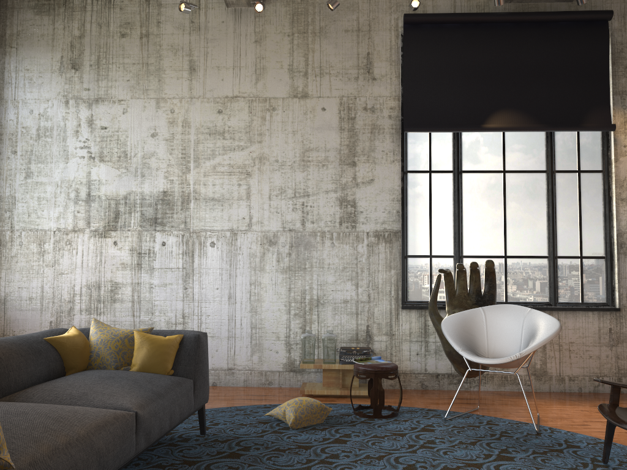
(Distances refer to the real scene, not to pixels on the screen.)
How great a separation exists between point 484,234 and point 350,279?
1.71 metres

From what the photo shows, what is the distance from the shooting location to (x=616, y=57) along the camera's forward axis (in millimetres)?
6509

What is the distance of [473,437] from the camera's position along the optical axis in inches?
168

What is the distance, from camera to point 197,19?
6784 mm

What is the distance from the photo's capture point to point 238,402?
5553 mm

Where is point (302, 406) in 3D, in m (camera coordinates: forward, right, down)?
(4.60, -0.09, 1.31)

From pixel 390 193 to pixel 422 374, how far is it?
2.18 meters

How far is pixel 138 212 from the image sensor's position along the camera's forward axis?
6.65 m

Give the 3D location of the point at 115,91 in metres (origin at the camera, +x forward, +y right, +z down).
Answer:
(6.77, -2.47, -2.01)

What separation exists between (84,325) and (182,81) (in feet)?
10.6

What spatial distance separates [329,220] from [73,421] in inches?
172

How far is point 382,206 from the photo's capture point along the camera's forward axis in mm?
6519

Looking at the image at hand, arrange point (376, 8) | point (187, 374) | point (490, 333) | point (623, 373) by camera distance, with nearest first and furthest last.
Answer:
point (187, 374), point (490, 333), point (623, 373), point (376, 8)

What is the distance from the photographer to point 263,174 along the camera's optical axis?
21.7 feet

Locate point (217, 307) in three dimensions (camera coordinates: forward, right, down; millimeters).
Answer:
(6526, -1152, 662)

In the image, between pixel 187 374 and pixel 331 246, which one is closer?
pixel 187 374

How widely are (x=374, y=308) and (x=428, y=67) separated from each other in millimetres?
2995

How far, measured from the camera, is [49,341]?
12.2 feet

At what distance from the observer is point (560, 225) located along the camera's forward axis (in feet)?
21.4

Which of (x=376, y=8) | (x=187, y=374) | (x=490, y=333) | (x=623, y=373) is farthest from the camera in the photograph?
(x=376, y=8)

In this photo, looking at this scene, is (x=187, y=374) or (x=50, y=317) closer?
(x=187, y=374)

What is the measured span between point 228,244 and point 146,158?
148cm

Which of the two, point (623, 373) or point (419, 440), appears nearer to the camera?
point (419, 440)
